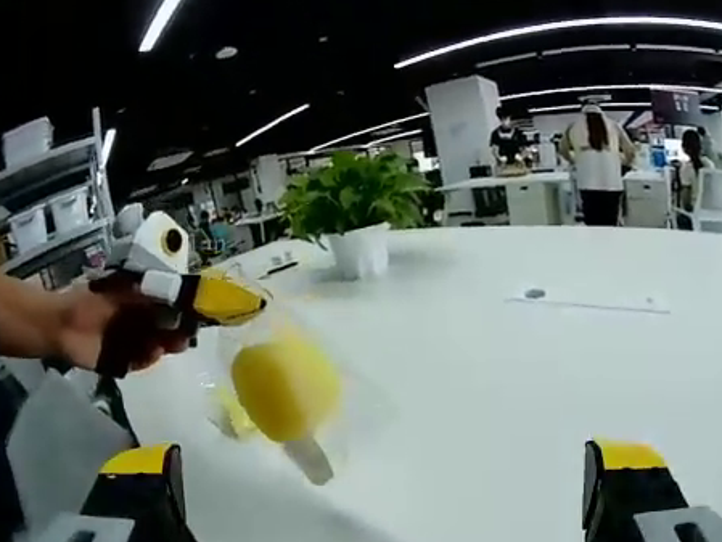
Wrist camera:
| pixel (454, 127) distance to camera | 5185 mm. |
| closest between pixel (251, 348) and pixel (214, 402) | Pixel (251, 348). |
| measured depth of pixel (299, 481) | 277 mm. |
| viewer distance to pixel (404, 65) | 3988 mm. |
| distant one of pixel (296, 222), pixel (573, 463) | Pixel (296, 222). |
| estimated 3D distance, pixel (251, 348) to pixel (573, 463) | 277 mm. |
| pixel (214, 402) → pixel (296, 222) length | 528 mm. |
